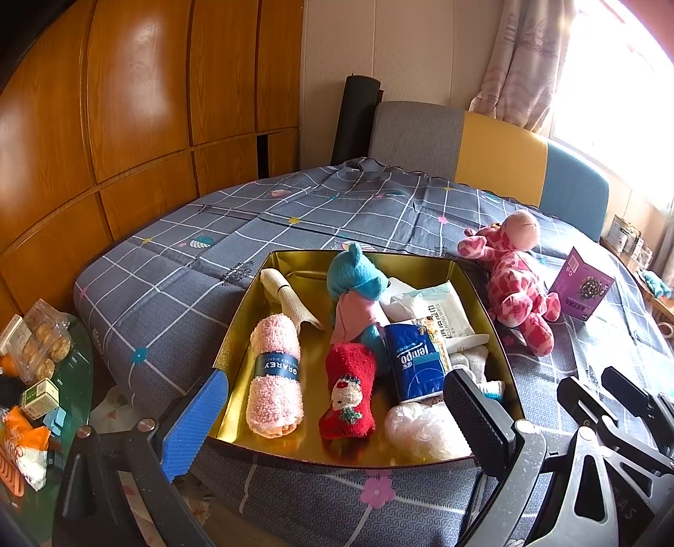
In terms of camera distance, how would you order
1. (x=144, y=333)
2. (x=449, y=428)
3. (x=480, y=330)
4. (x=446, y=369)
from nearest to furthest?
1. (x=449, y=428)
2. (x=446, y=369)
3. (x=480, y=330)
4. (x=144, y=333)

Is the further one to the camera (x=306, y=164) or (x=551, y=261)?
(x=306, y=164)

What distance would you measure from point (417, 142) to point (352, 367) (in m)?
0.992

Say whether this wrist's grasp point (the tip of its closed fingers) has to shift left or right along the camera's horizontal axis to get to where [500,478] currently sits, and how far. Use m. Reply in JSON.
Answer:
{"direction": "right", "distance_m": 0.052}

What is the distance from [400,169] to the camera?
0.905m

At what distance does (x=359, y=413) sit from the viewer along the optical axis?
180mm

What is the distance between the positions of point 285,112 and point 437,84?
0.775 metres

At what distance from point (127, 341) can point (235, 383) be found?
19.1 cm

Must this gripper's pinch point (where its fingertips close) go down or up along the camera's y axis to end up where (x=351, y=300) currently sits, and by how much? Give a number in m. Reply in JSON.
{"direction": "up", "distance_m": 0.028}

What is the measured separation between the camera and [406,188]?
0.760m

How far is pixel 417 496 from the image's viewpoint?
0.523 feet

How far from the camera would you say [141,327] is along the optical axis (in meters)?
0.293

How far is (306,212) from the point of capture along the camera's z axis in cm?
59.1

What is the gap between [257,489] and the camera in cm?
16.8

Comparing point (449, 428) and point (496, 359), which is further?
point (496, 359)

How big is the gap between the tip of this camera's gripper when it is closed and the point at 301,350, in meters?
0.162

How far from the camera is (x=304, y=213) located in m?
0.586

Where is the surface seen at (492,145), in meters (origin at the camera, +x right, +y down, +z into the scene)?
(0.609, -0.575, 0.744)

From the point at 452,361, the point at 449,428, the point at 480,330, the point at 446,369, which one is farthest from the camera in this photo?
the point at 480,330

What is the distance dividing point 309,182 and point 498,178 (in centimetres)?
72.1

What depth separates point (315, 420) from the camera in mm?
221

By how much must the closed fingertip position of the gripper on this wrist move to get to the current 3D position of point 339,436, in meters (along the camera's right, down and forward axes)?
(0.004, 0.075, 0.048)

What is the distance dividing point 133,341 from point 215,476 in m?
0.221

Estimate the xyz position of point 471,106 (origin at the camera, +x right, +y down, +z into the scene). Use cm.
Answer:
(61.3, -84.1, 81.1)

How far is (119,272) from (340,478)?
537 mm

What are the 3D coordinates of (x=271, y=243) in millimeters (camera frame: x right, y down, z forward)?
(-120, -96, 478)

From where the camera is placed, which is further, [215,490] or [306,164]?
[306,164]
